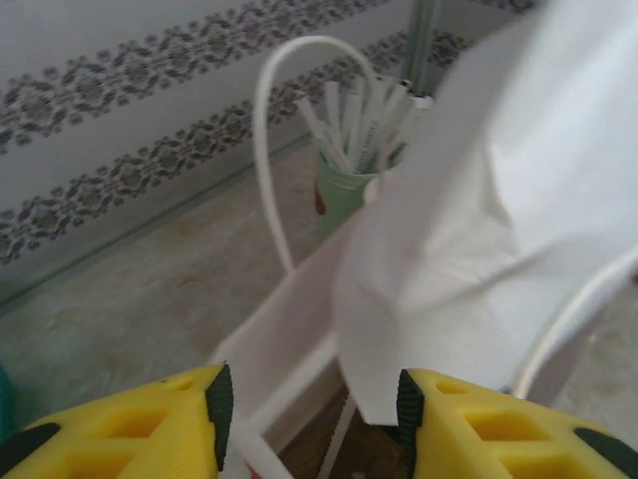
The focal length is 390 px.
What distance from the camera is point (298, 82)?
2.224 ft

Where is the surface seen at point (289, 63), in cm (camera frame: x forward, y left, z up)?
(64.1, 3.7, 29.4)

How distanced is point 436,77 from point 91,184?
0.711 m

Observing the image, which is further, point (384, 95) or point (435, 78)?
point (435, 78)

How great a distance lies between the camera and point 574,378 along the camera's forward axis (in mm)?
425

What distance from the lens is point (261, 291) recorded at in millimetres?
508

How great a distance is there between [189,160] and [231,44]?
0.180 metres

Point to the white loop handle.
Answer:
[317,41]

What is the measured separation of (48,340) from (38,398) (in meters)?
0.071

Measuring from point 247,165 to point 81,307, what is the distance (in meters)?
0.343

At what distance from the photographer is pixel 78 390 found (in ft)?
1.399

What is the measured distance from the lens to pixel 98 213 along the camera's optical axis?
55.0cm

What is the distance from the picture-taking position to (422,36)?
2.638ft

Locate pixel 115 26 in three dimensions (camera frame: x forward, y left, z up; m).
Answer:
(0.440, 0.224, 0.245)

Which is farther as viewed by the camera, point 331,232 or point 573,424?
point 331,232

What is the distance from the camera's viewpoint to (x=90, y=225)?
551mm

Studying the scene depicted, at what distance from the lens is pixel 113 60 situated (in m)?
0.458

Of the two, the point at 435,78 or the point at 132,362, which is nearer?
the point at 132,362
